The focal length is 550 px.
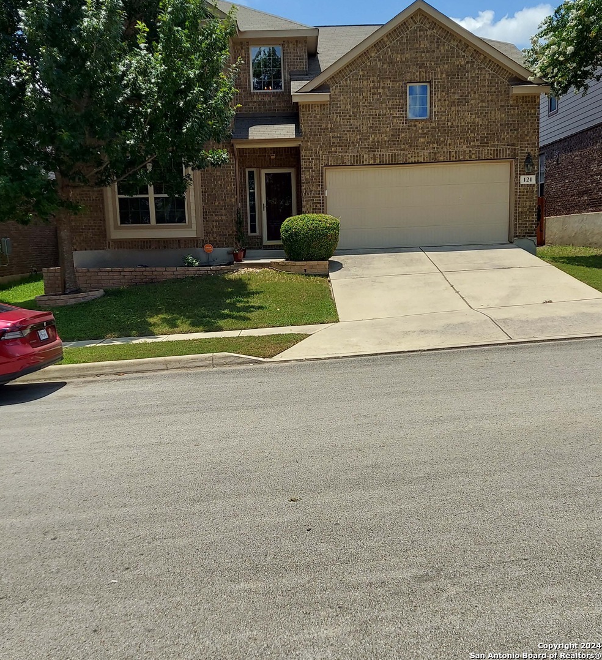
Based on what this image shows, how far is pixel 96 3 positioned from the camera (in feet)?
39.4

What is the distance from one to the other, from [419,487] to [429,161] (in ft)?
48.0

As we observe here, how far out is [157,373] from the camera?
27.9 feet

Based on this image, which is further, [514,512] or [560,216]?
[560,216]

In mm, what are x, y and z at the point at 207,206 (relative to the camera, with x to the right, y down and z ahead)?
(-2851, -3785, 16828)

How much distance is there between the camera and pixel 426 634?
2563 mm

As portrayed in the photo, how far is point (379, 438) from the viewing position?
5.08m

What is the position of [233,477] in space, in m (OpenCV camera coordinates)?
(-0.54, 1.17, 4.39)

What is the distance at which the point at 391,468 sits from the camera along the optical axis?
4.39m

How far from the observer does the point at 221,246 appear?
16953 millimetres

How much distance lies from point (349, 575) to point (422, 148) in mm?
15783

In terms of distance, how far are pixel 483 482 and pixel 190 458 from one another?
2444mm

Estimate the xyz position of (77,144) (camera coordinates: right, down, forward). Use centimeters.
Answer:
(-468, -388, 1152)

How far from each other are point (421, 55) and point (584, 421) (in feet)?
47.9

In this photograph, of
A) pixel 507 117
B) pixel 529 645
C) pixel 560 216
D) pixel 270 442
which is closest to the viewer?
pixel 529 645

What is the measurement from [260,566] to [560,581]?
5.30ft

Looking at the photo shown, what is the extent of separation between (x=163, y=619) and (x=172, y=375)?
5.77 metres

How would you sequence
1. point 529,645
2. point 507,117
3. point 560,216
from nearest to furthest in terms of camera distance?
point 529,645, point 507,117, point 560,216

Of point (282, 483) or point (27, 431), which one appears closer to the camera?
point (282, 483)

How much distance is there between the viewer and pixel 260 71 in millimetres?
18703

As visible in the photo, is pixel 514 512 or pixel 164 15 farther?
pixel 164 15

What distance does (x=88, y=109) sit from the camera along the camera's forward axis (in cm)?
1184

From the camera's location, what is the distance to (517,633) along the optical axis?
254 cm
